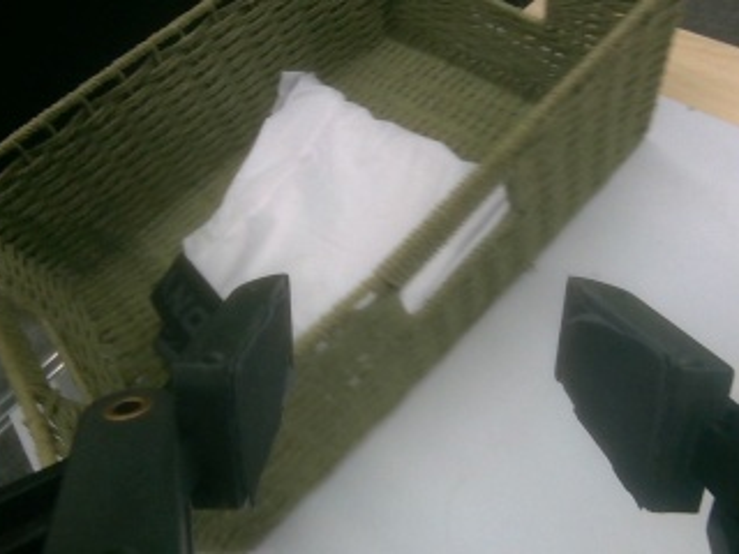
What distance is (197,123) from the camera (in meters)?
0.392

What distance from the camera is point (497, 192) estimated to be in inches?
10.21

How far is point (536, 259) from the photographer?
326 millimetres

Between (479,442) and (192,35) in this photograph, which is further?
(192,35)

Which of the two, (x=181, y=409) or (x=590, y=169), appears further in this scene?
(x=590, y=169)

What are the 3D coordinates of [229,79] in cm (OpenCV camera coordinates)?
(-10.8, -15.3, 39.0)

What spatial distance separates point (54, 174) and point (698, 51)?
509 millimetres

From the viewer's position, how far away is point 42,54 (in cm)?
86.0

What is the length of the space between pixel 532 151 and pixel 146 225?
31.4 cm

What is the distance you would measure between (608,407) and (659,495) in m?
0.014

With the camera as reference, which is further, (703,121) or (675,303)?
(703,121)

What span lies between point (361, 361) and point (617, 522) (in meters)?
0.152

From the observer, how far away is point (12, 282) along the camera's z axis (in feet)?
1.012

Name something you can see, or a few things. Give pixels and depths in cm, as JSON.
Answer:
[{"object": "basket", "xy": [40, 231], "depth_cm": 36.1}]

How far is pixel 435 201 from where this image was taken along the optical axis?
0.349 metres

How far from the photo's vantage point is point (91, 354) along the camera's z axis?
335 millimetres

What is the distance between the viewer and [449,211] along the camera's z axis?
0.217 metres

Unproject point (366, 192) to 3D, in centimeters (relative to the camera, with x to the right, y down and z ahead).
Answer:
(-0.2, -6.2, 36.8)
